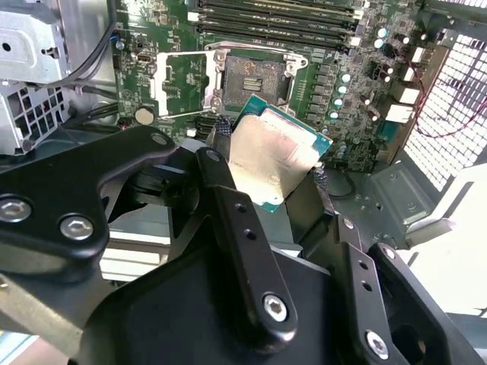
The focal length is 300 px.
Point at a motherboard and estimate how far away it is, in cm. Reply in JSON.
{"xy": [322, 60], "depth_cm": 29.8}
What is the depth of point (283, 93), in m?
0.317
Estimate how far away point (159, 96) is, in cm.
27.5
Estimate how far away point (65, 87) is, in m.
0.333
